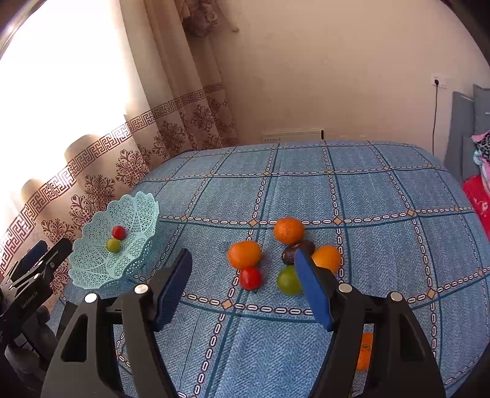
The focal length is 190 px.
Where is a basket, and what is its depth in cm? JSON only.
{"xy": [96, 268], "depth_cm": 25.8}
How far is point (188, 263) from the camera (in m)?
0.11
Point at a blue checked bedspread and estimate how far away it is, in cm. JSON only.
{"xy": [404, 185], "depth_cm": 24.6}
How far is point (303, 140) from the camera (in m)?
1.17
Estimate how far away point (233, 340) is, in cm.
16.4
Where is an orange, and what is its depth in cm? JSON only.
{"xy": [288, 230], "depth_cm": 22.6}
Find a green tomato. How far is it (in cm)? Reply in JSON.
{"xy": [288, 282], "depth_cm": 17.8}
